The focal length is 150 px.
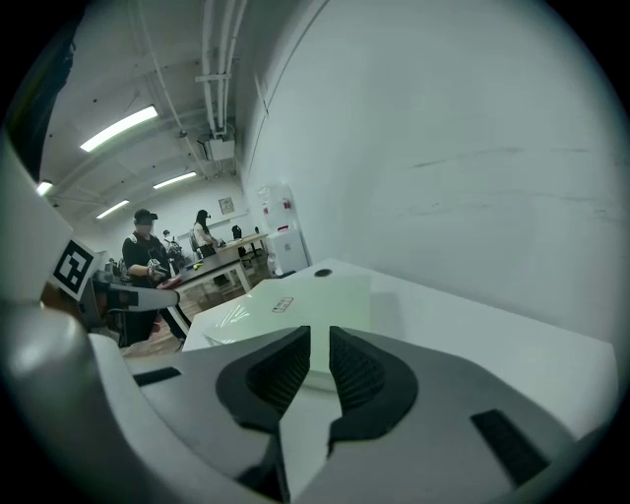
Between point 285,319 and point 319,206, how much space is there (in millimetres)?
866

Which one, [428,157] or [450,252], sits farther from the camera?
[450,252]

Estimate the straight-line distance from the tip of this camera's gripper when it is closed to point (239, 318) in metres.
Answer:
0.25

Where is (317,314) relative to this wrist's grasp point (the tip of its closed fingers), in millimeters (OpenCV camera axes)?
(8, 50, 126)

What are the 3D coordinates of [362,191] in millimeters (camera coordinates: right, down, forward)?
(207, -270, 631)

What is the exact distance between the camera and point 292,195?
4.323 feet

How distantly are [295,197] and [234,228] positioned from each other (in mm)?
3243

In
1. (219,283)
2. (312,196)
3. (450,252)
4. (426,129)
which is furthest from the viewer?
(219,283)

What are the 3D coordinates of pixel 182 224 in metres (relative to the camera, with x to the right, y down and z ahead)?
(-4.642, -0.916, 4.098)

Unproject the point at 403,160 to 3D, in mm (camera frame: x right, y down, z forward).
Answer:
(293, -307, 419)

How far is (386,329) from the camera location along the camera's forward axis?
0.25 meters

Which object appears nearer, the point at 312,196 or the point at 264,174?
the point at 312,196

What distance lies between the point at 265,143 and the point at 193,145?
2.49 m

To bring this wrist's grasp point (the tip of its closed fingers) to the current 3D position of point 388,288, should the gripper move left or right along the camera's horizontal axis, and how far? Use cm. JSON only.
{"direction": "right", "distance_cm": 19.3}

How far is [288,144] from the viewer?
103.9 cm

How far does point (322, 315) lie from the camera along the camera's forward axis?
0.22m

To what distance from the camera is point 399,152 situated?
1.366 ft

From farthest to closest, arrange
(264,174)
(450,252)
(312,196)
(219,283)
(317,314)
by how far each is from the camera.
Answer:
(219,283)
(264,174)
(312,196)
(450,252)
(317,314)

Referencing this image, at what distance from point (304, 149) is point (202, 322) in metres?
1.09

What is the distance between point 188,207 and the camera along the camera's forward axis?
161.67 inches

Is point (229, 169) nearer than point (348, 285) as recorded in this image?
No

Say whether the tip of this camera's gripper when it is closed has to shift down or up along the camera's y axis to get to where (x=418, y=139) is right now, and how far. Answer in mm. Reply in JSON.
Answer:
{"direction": "up", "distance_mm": 398}

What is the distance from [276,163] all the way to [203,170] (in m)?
3.92

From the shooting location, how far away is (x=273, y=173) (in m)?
1.59

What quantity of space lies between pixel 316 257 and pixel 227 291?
7.301 ft

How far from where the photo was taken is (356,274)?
487 mm

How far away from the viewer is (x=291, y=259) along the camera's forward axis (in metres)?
1.46
